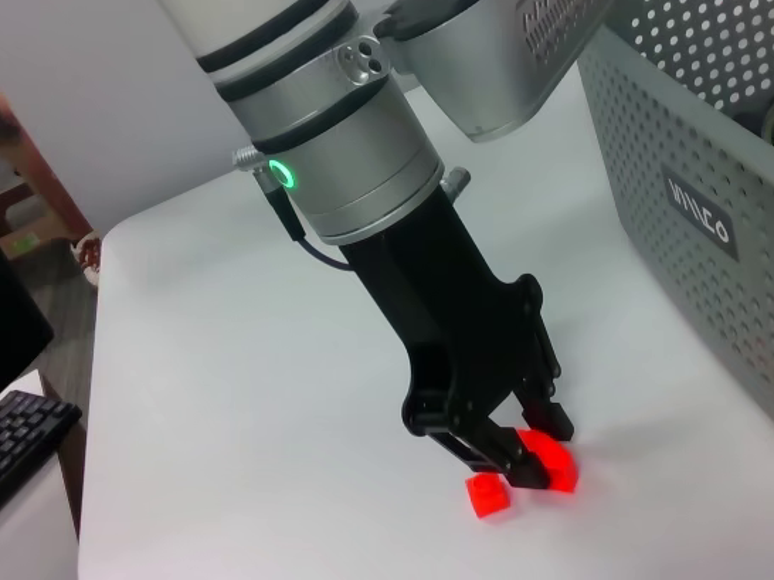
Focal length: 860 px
- If the camera stays put, does the keyboard near (7, 441) need to go right or left to end up horizontally centred? Return JSON.
- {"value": "right"}
- Benchmarked against the keyboard near (7, 441), is the small red block near (485, 488) farther or closer from the viewer's standpoint? Return JSON.
- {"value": "closer"}
- Pretend the robot grabs the keyboard near (7, 441) and brings it to the small red block near (485, 488). Does the gripper carry it left or right in the frame? Return JSON.
- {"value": "right"}
